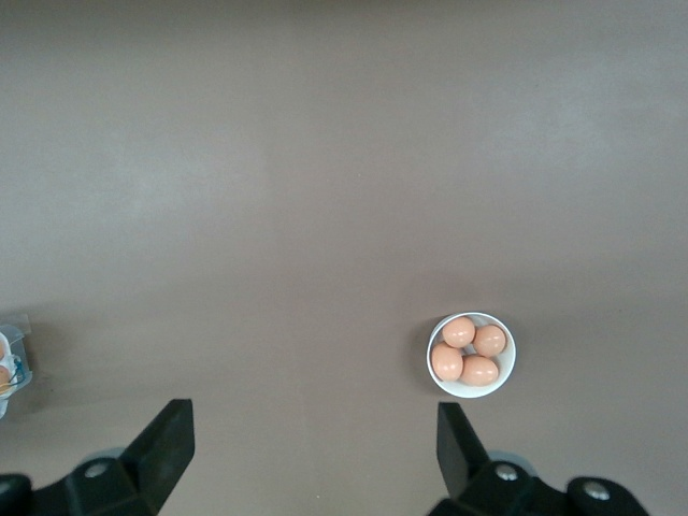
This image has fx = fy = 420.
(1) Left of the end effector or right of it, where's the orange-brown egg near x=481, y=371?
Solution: right
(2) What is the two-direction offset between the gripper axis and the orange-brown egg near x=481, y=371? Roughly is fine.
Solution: 8 in right, 5 in down
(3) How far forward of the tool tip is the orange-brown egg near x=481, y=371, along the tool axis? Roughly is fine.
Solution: approximately 15 in
